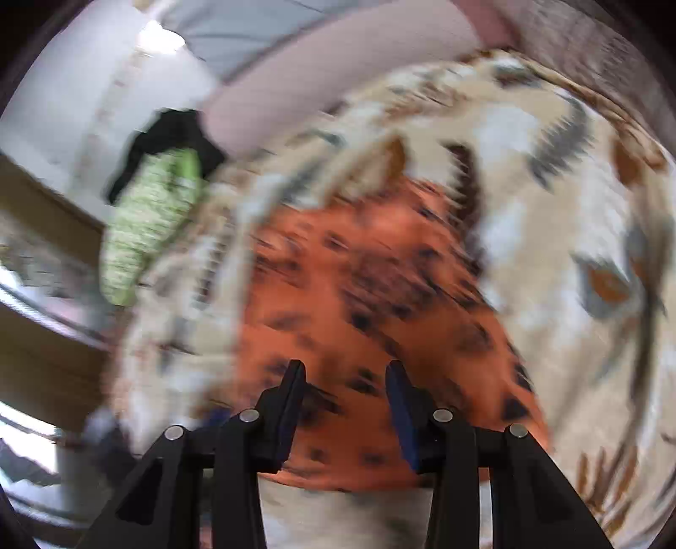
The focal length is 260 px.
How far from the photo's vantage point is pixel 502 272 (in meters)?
0.185

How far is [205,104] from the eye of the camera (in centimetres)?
47.0

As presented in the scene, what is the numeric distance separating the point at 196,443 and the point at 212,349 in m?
0.304

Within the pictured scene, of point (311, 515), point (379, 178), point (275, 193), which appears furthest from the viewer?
point (275, 193)

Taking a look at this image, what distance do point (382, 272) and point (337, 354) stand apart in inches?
2.70

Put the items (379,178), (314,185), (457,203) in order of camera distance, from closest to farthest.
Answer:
(457,203) → (379,178) → (314,185)

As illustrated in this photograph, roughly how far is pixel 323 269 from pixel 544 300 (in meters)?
0.186

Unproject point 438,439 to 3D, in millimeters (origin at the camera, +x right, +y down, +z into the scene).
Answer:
(31, 46, 71)

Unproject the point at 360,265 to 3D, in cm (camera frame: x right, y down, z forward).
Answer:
(1.4, -2.5, 20.4)

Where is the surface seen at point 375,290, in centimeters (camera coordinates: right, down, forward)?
(2.3, -0.5, 18.6)

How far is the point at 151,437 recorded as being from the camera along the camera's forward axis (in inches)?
13.21

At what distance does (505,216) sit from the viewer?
19.8 centimetres

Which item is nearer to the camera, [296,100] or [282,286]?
[282,286]

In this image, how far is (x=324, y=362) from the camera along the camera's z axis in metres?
0.176

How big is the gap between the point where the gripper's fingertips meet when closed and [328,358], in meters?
0.049

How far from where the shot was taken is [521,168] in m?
0.202

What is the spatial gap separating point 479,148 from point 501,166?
0.040m

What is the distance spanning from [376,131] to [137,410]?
70.6cm

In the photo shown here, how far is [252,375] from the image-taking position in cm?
19.7

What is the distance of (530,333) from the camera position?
156 millimetres

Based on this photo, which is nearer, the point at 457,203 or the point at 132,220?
the point at 457,203

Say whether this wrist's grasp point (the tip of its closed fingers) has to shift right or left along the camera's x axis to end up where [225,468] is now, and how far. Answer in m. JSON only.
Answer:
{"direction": "left", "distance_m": 0.034}

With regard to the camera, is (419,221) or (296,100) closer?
(419,221)

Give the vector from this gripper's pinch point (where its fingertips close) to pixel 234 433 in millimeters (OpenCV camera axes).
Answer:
(-36, 7, -59)

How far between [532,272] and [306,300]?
0.191 m

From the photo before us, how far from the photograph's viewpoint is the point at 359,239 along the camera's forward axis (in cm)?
21.5

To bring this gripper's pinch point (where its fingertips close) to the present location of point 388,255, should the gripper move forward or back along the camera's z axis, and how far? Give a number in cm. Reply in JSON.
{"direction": "forward", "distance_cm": 6.5}
